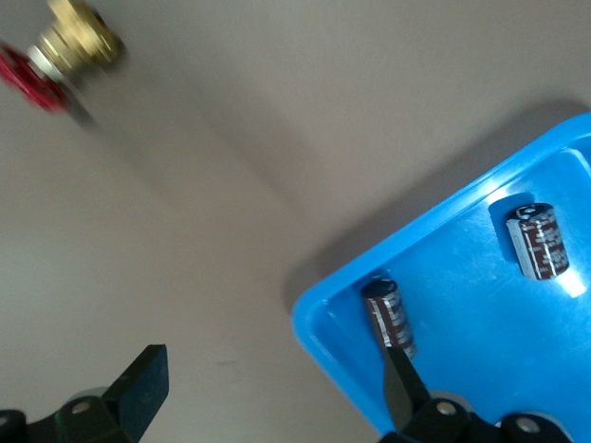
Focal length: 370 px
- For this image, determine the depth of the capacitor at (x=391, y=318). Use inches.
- Depth: 10.6 inches.
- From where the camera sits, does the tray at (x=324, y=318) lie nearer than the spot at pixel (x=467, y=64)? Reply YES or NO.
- NO
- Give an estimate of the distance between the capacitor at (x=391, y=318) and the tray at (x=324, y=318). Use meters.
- It's about 0.057 meters.
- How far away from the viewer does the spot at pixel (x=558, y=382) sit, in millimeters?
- Close to 295 millimeters.
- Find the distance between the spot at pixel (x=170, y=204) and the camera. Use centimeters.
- Approximately 30.3 centimeters.
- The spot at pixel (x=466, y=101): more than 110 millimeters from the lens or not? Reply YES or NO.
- YES
